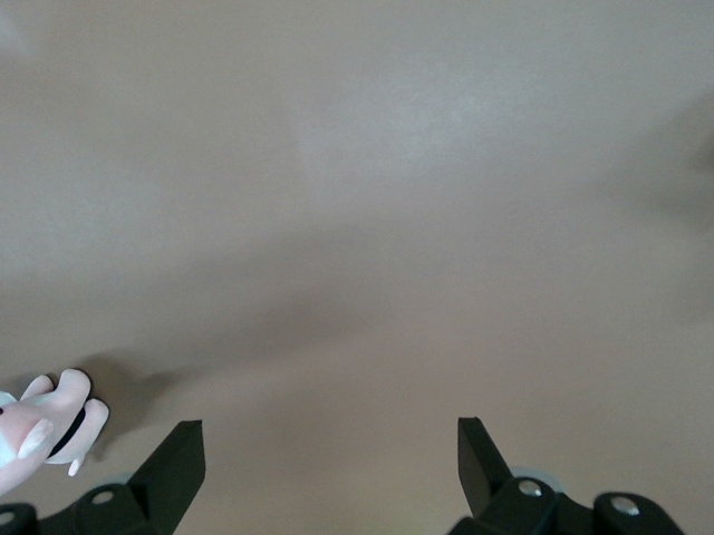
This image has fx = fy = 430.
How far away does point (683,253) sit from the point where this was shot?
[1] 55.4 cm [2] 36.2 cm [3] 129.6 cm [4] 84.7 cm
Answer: 1
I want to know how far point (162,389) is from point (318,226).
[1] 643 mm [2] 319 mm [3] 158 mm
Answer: 2
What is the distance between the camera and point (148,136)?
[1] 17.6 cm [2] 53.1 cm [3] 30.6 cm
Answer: 2
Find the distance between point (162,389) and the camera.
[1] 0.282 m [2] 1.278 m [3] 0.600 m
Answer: 3
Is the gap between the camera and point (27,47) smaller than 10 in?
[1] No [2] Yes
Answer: 1
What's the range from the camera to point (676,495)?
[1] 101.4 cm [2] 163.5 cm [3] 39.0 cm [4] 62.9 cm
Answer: 4
